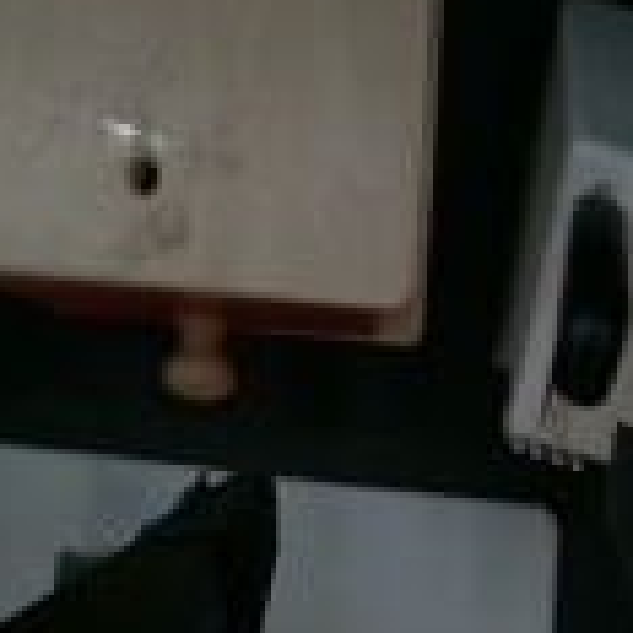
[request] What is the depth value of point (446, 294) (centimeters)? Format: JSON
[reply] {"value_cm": 34}
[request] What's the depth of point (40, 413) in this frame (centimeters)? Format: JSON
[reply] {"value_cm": 37}
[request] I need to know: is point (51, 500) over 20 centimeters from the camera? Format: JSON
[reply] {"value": true}
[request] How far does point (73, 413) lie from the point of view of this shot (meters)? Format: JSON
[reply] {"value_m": 0.37}
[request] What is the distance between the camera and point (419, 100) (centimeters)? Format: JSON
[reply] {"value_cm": 24}
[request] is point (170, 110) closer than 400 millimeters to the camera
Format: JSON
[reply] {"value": true}
